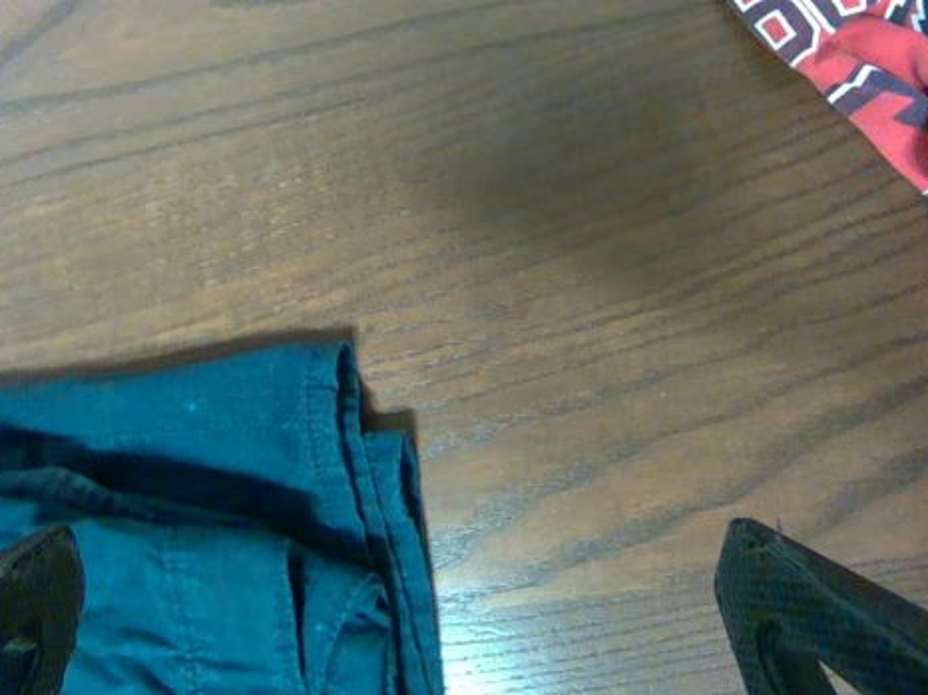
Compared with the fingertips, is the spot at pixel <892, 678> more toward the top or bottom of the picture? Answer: bottom
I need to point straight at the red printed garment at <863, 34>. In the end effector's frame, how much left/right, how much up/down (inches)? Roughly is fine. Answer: 6 in to the right; 3 in up
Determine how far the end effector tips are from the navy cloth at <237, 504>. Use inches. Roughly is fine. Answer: 6 in
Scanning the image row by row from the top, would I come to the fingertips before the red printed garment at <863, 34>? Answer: no
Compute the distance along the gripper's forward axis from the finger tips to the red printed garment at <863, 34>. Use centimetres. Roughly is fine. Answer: 15 cm
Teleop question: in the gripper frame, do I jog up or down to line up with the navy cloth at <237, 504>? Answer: down
